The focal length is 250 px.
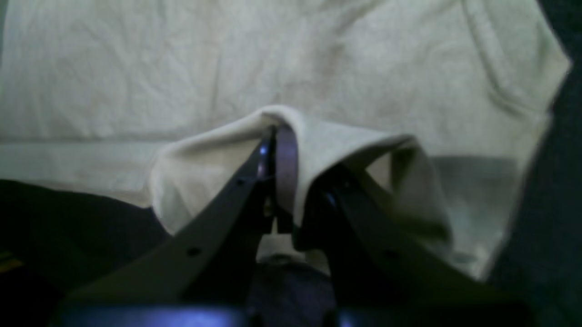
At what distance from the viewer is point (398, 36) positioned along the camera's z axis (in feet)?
0.410

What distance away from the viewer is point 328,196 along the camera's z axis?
0.084m

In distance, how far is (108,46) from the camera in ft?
0.701

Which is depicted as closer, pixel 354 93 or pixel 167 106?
pixel 354 93

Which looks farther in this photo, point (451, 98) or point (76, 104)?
point (76, 104)

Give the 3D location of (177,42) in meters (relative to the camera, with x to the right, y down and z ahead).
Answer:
(-0.084, -0.090, 0.183)

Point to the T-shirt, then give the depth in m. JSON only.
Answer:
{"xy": [182, 68], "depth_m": 0.184}

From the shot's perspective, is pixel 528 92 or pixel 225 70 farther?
pixel 225 70

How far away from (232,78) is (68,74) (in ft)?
0.653

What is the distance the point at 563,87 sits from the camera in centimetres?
10.2

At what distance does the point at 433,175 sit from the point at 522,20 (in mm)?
75

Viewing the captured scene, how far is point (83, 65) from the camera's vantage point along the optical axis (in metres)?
0.233

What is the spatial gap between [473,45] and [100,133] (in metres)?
0.282

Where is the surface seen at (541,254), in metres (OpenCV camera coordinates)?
(0.115, 0.042, 0.113)

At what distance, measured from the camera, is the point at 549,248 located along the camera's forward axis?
11.1 centimetres

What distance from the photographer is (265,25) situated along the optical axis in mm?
152

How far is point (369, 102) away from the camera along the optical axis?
0.444 ft

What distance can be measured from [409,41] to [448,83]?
2.8 centimetres
